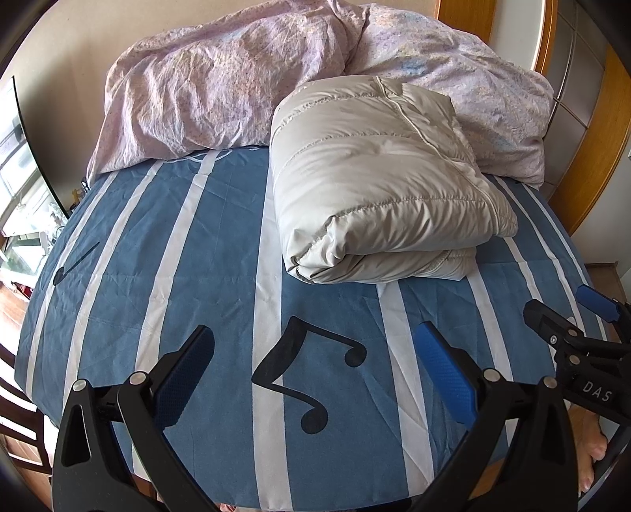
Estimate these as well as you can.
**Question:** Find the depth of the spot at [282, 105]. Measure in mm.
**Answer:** Approximately 297 millimetres.

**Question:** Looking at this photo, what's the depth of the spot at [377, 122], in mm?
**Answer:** Approximately 231 millimetres.

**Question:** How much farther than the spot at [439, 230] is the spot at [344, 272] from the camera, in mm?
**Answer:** Approximately 30 millimetres.

